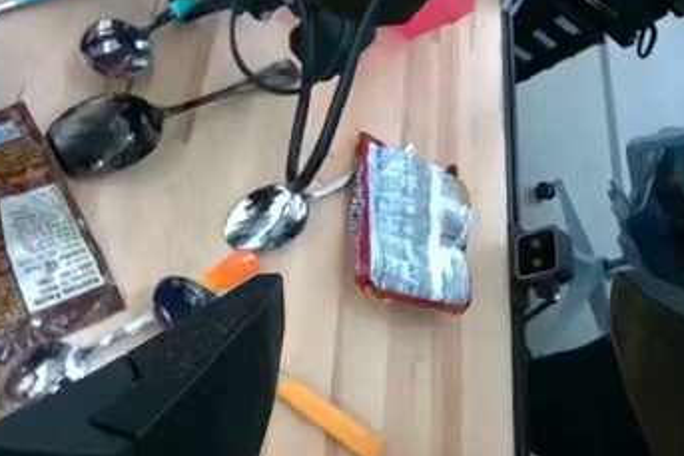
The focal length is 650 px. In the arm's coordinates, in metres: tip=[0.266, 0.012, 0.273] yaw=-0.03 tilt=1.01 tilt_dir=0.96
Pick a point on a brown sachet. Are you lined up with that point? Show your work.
Brown sachet: pixel (18, 228)
Where the gripper would land if lowered straight down: (25, 420)
Offset right in the image ~ -0.026 m
Offset up in the image ~ 0.089 m
Image right, in the arm's axes = (cos(yaw), sin(yaw)) = (cos(-0.03), sin(-0.03)) = (1.000, -0.030)
Image up, in the arm's axes = (-sin(yaw), cos(yaw)) = (0.030, 1.000)
Move = offset right * image right + offset up * image up = -0.026 * (1.000, -0.030) + 0.089 * (0.030, 1.000) = (-0.023, 0.090) m
New position = tip + move = (0.266, 0.012) + (-0.023, 0.090) = (0.243, 0.102) m
Distance to move = sqrt((-0.023)**2 + 0.090**2) = 0.093 m
Lined up (within 0.02 m)? 0.093 >= 0.02, so no
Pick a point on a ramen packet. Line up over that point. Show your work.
Ramen packet: pixel (411, 220)
Where the gripper would land if lowered straight down: (25, 420)
Offset right in the image ~ 0.229 m
Offset up in the image ~ 0.156 m
Image right, in the arm's axes = (cos(yaw), sin(yaw)) = (cos(-0.03), sin(-0.03)) = (1.000, -0.030)
Image up, in the arm's axes = (-sin(yaw), cos(yaw)) = (0.030, 1.000)
Move = offset right * image right + offset up * image up = 0.229 * (1.000, -0.030) + 0.156 * (0.030, 1.000) = (0.234, 0.149) m
New position = tip + move = (0.266, 0.012) + (0.234, 0.149) = (0.500, 0.161) m
Distance to move = sqrt(0.234**2 + 0.149**2) = 0.277 m
Lined up already (within 0.02 m)? 0.277 >= 0.02, so no
